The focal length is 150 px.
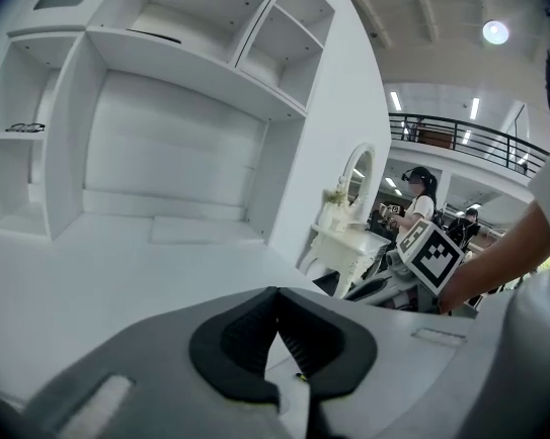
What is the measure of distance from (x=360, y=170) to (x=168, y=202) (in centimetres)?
173.7

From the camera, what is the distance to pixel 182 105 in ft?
1.410

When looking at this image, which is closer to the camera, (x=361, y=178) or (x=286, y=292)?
(x=286, y=292)

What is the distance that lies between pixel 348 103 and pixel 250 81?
3.305 ft

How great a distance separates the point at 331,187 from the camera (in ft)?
3.841

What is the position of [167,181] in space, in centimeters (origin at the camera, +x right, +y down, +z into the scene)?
(-41.3, -14.4, 50.8)

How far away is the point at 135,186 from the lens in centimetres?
44.1

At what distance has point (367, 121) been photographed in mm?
1174

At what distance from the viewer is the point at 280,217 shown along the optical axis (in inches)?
23.29

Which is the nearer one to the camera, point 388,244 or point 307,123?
point 307,123

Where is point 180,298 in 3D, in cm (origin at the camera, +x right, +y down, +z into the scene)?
(-18.4, 15.8, 25.5)

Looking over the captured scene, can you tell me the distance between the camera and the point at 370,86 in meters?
1.023

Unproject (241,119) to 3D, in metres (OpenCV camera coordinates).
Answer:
(-0.145, -0.431, 0.579)

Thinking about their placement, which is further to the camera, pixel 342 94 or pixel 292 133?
pixel 342 94

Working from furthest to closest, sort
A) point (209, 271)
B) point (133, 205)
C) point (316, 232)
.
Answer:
1. point (316, 232)
2. point (133, 205)
3. point (209, 271)

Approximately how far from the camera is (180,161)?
1.675 ft

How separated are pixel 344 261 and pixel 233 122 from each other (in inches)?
41.19

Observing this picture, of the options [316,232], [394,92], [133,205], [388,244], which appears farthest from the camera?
[394,92]

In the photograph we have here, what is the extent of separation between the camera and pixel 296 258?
1.224 metres

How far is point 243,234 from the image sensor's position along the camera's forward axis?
61.0 cm

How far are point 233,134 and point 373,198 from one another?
6.700ft

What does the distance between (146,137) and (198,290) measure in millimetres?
543

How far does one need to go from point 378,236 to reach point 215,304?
6.357 feet
